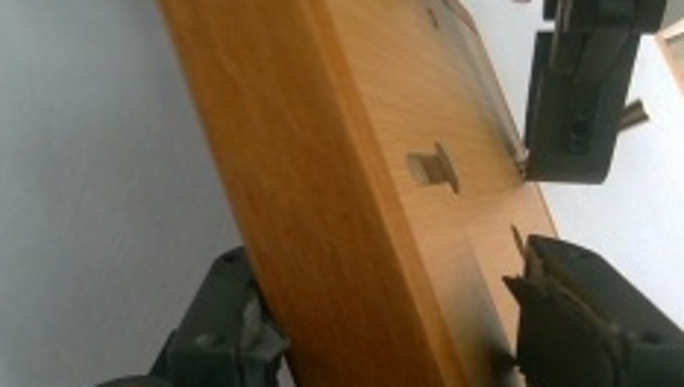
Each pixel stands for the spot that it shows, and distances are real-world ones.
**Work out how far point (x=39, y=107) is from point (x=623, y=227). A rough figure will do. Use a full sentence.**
Measured point to point, point (x=39, y=107) and point (x=623, y=227) are 245 mm apart.

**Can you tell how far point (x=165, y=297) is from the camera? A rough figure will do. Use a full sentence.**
The estimated depth of point (x=165, y=297) from the camera is 163 mm.

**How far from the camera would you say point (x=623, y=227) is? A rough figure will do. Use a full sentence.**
Point (x=623, y=227) has a depth from the camera of 291 mm.

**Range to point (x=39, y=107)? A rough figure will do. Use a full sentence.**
The distance between the lens and point (x=39, y=107) is 164 mm.

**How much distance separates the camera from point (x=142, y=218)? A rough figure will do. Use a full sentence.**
Relative to the camera, point (x=142, y=218) sits at a depth of 168 mm.

